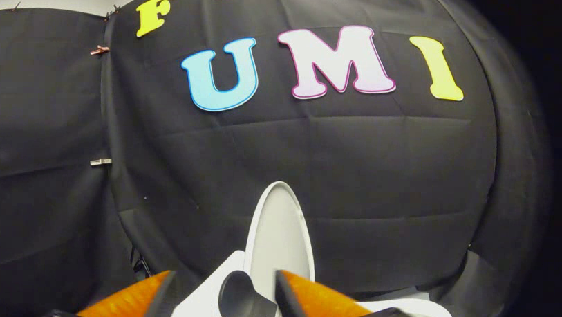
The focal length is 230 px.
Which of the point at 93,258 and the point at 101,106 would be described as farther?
the point at 101,106

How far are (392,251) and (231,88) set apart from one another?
0.920 metres

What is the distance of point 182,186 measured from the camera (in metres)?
0.868

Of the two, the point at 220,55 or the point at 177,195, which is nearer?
the point at 220,55

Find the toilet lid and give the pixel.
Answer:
[278, 239]

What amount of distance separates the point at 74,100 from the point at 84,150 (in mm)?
312

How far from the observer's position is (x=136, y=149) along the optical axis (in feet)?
2.936

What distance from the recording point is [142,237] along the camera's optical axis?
93.6 cm

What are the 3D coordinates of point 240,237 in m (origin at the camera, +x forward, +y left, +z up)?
(0.850, 0.152, -0.361)

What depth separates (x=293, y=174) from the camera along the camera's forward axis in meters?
0.773

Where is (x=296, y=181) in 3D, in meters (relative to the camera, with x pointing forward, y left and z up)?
(0.775, -0.054, -0.089)

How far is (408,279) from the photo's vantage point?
2.421ft

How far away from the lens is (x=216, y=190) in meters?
0.836

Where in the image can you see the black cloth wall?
[7,168]

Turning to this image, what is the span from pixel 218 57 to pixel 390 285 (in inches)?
50.19

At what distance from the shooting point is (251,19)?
75.1cm

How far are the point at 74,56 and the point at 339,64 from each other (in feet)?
4.246

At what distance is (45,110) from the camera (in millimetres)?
575
